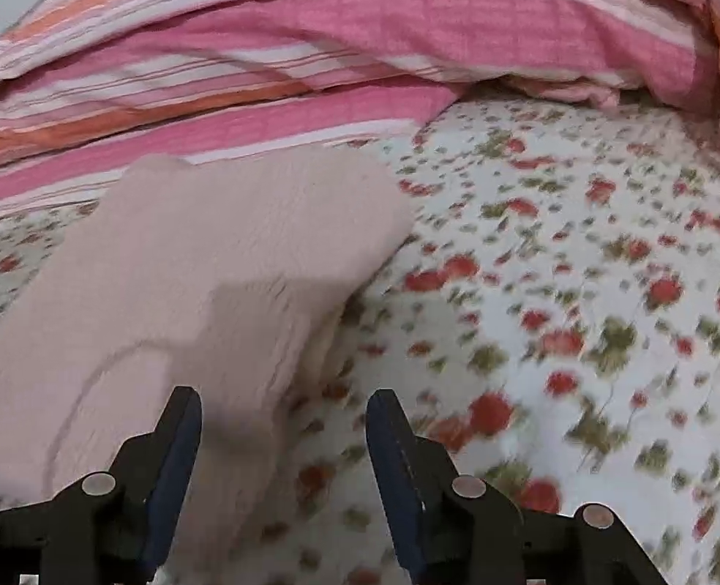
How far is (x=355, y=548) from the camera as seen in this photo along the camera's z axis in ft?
0.431

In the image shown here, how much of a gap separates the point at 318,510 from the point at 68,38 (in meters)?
0.505

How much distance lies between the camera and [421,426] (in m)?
0.163

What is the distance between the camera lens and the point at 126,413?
13.8 cm

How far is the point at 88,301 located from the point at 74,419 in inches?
3.05

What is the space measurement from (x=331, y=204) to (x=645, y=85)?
38.6cm

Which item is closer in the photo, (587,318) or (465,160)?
(587,318)

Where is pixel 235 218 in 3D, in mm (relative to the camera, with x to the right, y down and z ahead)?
(-66, -40, 231)

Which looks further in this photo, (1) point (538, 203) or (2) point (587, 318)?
(1) point (538, 203)

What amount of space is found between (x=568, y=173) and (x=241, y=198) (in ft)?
0.747

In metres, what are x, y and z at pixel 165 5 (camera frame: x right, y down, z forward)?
(-0.176, -0.281, 0.343)

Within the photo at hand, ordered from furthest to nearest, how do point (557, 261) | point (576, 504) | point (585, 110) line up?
point (585, 110)
point (557, 261)
point (576, 504)

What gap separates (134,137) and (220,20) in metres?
0.169

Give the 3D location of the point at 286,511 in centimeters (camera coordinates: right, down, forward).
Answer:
(-2.3, 7.6, 14.3)

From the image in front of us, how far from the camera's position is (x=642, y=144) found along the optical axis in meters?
0.325

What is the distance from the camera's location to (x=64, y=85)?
1.270 ft

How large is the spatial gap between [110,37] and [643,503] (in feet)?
1.778

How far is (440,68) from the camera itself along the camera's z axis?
372 mm

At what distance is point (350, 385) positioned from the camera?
182 millimetres

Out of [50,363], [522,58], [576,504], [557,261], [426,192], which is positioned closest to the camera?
[576,504]

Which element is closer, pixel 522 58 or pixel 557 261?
pixel 557 261

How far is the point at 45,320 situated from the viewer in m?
0.190

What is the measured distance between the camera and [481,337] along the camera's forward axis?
0.193 m
